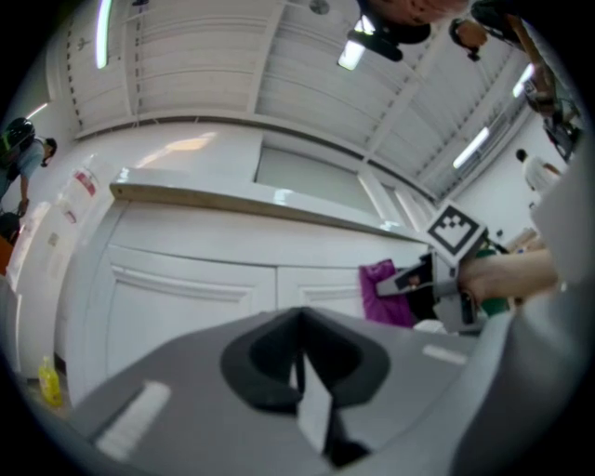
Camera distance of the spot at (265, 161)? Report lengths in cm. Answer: 150.3 cm.
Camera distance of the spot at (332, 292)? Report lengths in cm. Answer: 21.7 cm.
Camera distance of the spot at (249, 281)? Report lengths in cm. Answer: 18.4 cm.
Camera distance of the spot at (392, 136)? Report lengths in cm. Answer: 179.9 cm.
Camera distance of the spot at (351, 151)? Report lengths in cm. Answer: 198.3 cm.
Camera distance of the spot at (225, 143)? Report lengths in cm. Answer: 122.5 cm.
